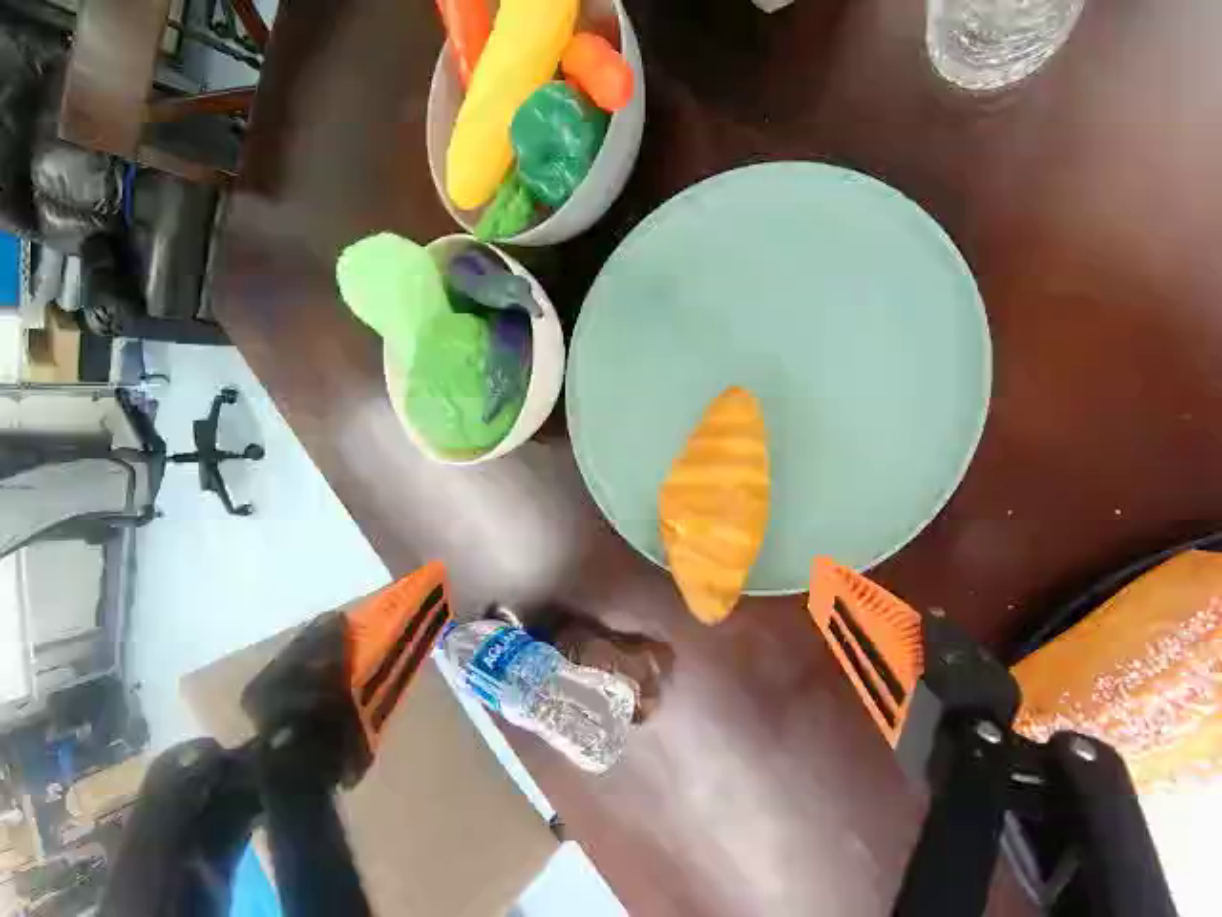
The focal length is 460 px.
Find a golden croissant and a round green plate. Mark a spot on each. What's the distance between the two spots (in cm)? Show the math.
Golden croissant: at (715, 488), depth ≈ 26.0 cm
Round green plate: at (799, 285), depth ≈ 26.5 cm
Offset in the image plane ≈ 12.8 cm
Depth offset = 26.5 − 26.0 = 0.5 cm
Total distance = √(offset in the image plane² + depth offset²) = √(12.8² + 0.5²) = 12.8 cm
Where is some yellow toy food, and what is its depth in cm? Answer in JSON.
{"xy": [531, 29], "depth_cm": 25.8}
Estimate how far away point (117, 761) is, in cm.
400.9
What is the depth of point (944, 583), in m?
0.25
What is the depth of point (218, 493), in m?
2.34
